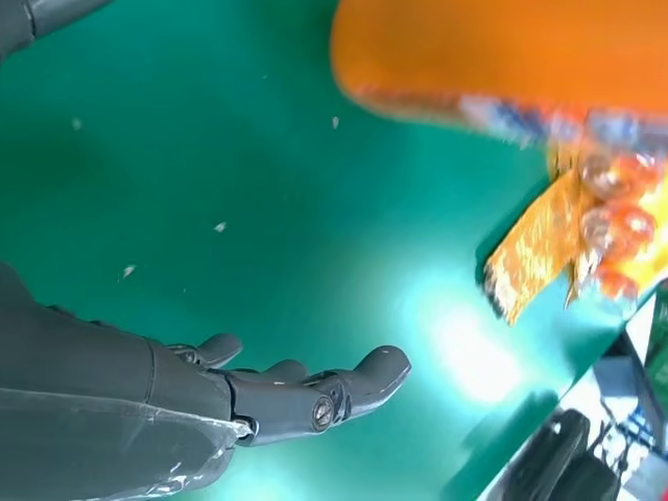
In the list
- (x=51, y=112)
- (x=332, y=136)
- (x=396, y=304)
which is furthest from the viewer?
(x=396, y=304)

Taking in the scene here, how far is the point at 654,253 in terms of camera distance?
52.9 centimetres

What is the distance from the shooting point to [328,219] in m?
0.288

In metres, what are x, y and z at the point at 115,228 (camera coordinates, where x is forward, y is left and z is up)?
(0.205, 0.104, 0.011)

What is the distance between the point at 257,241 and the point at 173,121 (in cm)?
8.4

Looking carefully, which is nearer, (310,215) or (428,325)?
(310,215)

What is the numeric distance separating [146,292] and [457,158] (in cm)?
24.1

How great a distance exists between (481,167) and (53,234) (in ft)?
1.003

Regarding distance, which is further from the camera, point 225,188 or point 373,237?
point 373,237

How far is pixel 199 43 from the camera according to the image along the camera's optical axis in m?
0.198

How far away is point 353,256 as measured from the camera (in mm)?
316

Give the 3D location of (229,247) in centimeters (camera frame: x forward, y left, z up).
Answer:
(24.9, 5.9, 0.1)

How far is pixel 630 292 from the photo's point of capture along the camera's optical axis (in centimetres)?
53.7

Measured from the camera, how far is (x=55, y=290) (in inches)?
7.80

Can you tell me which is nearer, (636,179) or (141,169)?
(141,169)

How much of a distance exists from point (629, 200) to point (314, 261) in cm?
30.8

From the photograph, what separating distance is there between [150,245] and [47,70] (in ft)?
0.293

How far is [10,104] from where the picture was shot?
162 millimetres

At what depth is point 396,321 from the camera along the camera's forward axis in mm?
380

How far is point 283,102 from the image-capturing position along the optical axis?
236 mm

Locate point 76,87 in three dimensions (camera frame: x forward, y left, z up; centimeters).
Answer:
(17.4, 10.5, 6.7)

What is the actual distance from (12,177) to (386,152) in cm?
21.0

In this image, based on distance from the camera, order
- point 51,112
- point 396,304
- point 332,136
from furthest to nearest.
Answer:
point 396,304 > point 332,136 > point 51,112
